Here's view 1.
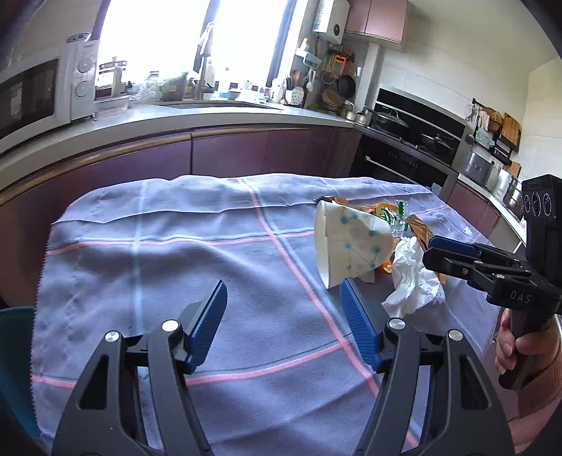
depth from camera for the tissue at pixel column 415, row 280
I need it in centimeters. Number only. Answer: 20.2
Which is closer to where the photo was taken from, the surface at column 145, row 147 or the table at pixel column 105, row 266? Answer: table at pixel column 105, row 266
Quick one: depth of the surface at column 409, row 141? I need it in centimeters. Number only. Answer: 146.1
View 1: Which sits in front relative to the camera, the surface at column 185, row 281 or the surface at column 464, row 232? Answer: surface at column 185, row 281
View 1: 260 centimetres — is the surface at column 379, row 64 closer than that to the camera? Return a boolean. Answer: True
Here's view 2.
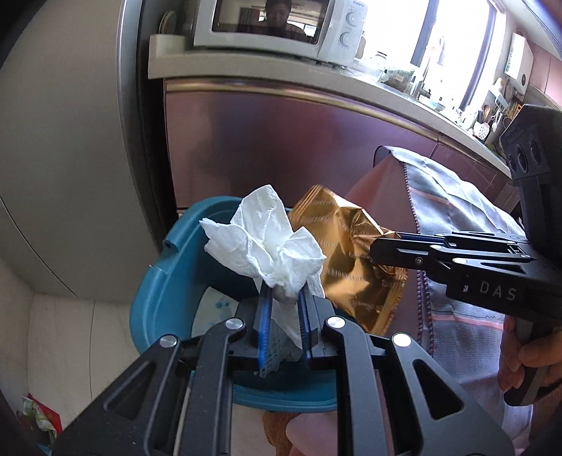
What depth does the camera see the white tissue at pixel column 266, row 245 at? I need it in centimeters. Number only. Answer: 11.8
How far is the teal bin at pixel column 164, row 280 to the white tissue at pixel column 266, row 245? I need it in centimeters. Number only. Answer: 10.7
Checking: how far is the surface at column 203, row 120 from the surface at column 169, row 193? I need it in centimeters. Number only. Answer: 23.1
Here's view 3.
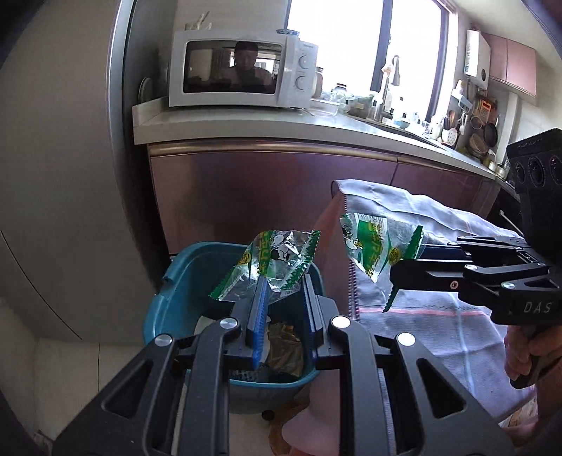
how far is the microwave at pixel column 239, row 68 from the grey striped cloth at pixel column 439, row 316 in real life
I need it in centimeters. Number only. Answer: 70.5
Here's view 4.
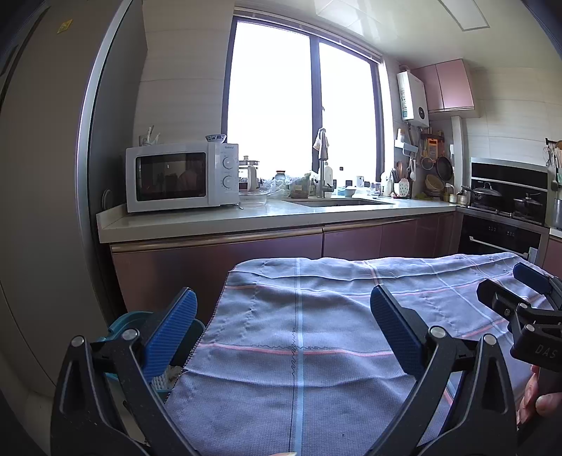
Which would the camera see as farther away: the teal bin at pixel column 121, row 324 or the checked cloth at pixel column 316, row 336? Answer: teal bin
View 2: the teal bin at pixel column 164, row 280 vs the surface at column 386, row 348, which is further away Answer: teal bin at pixel column 164, row 280
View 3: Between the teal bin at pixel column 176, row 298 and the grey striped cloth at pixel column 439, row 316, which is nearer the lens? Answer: grey striped cloth
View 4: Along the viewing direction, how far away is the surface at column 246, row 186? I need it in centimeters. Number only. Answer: 109.9
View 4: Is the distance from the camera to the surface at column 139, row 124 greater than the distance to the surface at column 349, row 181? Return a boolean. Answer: False
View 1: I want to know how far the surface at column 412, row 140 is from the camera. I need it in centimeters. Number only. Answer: 145.4
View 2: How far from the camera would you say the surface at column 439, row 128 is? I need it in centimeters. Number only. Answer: 45.5
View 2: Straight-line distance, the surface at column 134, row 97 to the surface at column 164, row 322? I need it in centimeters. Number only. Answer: 35.9
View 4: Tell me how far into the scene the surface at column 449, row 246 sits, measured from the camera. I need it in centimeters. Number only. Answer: 138.5
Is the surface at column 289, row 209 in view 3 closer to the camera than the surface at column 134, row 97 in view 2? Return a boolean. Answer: False
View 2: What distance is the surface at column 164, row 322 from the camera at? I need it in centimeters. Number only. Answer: 15.4
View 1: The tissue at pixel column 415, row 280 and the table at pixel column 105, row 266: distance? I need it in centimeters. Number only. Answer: 32.4
